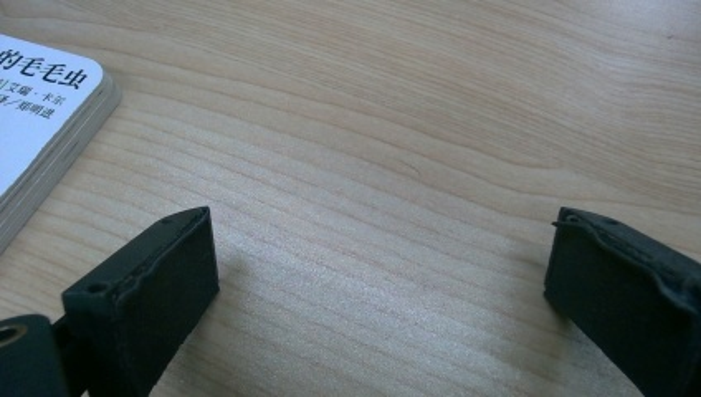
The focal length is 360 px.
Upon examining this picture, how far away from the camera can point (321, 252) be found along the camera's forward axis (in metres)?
0.102

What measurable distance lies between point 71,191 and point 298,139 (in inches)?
2.84

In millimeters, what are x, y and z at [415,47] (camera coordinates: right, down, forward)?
(26, -59, 139)

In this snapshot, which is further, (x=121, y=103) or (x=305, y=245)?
(x=121, y=103)

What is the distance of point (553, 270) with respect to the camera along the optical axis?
3.26 inches

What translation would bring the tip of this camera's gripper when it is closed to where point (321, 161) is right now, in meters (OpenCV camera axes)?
(-0.018, -0.018, 0.003)

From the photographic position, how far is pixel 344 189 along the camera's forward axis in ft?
0.364

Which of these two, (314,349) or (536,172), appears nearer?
(314,349)

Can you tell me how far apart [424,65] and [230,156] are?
78 millimetres

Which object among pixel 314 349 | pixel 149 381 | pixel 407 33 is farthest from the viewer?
pixel 407 33

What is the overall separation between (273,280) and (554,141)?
100 millimetres

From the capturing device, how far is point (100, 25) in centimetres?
14.6

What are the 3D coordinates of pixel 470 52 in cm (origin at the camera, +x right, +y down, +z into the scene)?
(4.6, -5.6, 13.8)

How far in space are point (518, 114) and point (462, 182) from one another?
0.035m

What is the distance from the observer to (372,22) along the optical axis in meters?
0.146

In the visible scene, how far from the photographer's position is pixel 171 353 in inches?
2.67

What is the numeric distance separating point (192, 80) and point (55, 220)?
0.209ft

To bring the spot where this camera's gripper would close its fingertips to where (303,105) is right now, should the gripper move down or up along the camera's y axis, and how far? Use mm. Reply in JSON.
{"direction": "up", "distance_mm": 39}

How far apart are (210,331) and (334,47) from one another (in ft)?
0.356

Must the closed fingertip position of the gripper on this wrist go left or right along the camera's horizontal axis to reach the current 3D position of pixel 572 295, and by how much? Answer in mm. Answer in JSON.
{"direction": "right", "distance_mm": 39}

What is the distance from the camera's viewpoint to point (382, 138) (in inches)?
4.70

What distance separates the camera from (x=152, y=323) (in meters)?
0.062

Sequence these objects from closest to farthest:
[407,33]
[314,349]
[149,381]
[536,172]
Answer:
[149,381] < [314,349] < [536,172] < [407,33]

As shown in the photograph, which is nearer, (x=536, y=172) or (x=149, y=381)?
(x=149, y=381)

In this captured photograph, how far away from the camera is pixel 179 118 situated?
0.406 feet

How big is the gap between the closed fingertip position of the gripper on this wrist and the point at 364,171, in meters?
0.016

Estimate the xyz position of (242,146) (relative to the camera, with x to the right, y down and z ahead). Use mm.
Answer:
(-35, -17, 118)
